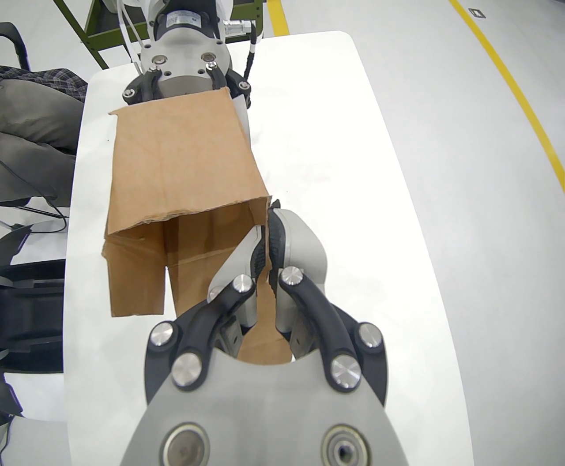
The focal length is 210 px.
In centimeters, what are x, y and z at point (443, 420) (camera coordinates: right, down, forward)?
(25.1, 28.6, 26.6)

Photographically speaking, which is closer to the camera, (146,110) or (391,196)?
(146,110)

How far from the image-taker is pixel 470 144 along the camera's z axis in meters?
1.100

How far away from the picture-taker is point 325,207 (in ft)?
1.166

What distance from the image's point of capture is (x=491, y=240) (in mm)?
960

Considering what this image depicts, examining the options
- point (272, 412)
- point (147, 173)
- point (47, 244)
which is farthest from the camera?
point (47, 244)

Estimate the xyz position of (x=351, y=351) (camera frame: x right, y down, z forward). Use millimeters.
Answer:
(24, 38, 61)

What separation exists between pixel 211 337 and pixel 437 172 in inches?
53.99

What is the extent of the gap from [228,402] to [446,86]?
6.033ft

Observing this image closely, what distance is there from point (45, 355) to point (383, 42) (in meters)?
2.237

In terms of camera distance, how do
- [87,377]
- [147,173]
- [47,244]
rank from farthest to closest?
[47,244]
[87,377]
[147,173]

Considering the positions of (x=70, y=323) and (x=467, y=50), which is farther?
(x=467, y=50)

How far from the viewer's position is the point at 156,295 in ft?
0.459

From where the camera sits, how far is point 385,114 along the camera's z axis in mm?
1147

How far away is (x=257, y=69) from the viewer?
0.431 meters

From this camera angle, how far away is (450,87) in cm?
120.5

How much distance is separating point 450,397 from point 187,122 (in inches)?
18.43

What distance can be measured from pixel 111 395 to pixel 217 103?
0.427 meters

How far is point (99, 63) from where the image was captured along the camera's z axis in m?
0.755

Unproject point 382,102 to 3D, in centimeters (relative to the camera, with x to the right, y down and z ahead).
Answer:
(64.0, -70.0, 116.9)

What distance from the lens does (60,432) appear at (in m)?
0.537

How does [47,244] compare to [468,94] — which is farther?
[468,94]

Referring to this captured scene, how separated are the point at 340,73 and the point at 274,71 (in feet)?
0.450
